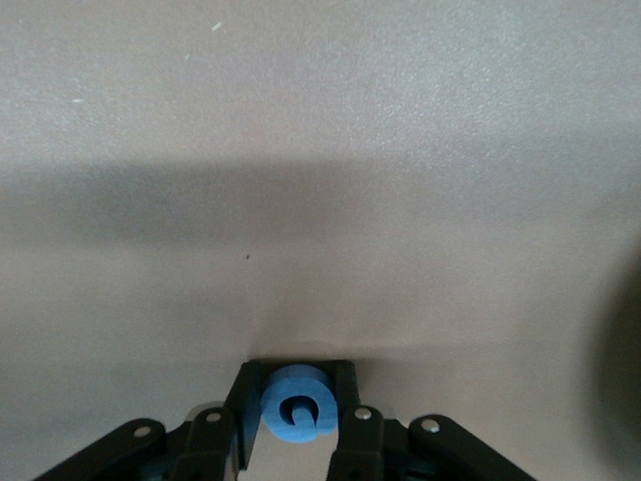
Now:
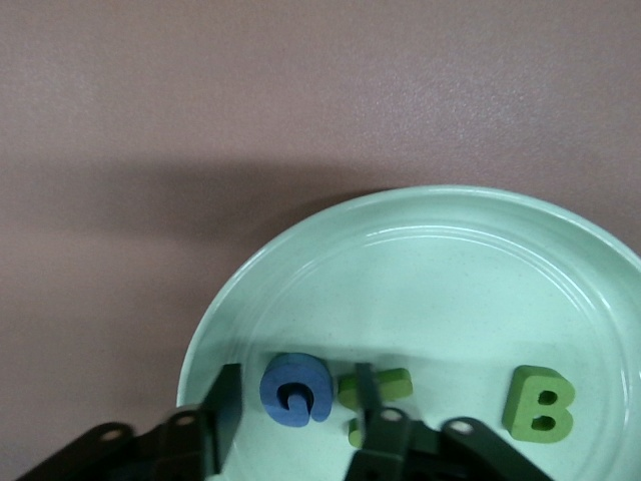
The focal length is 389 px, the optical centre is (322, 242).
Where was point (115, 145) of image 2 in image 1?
[537, 98]
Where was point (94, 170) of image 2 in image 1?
[507, 132]
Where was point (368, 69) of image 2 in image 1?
out of view
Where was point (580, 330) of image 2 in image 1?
out of view
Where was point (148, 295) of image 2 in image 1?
[557, 271]
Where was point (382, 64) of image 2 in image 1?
out of view
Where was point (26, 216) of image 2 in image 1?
[416, 198]
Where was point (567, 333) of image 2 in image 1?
out of view
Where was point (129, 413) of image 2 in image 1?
[517, 411]
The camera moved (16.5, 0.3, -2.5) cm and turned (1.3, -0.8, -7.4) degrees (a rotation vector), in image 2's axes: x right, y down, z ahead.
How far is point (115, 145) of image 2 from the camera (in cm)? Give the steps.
Match in image 1: (537, 98)
Lens distortion: small
With the camera's turn undone = (537, 98) rotated by (-1.3, 0.8, 7.4) degrees = (559, 136)
Shift in x = 559 - 115 = 444 px
Pixels from centre = 559 - 322 = 237 px
Depth = (focal length * move right - pixels from centre * move ahead) / shift = (389 * 16.5 - 237 * (-2.5)) / 444 = (6418.5 - (-592.5)) / 444 = 7011 / 444 = 15.8 cm
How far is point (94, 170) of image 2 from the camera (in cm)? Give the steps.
Match in image 1: (507, 132)
Lens distortion: small
With the camera's turn undone = (507, 132) rotated by (-1.3, 0.8, 7.4) degrees = (525, 166)
Shift in x = 525 - 94 = 431 px
Pixels from centre = 525 - 322 = 203 px
Depth = (focal length * move right - pixels from centre * move ahead) / shift = (389 * 16.5 - 203 * (-2.5)) / 431 = (6418.5 - (-507.5)) / 431 = 6926 / 431 = 16.1 cm
